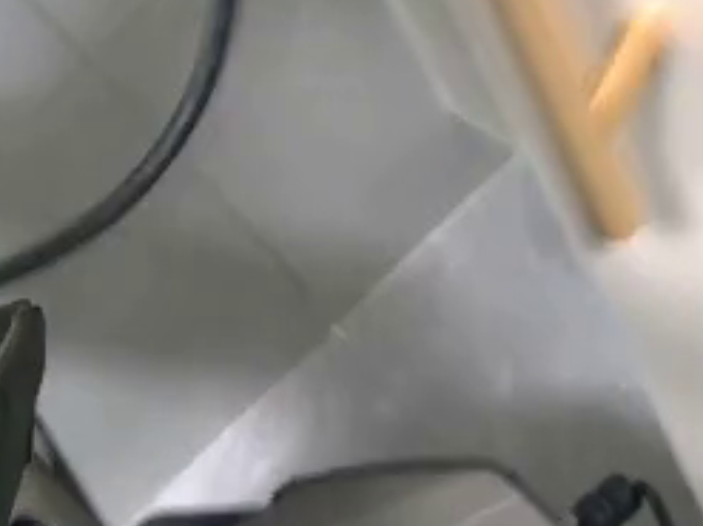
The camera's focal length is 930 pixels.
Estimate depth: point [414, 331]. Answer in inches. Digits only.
37.9
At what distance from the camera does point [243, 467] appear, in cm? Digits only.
101.1
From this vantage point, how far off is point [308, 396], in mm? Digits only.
1007
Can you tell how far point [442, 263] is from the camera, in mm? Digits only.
964
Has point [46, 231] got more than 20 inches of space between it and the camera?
Yes
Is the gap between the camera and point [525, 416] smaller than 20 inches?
No
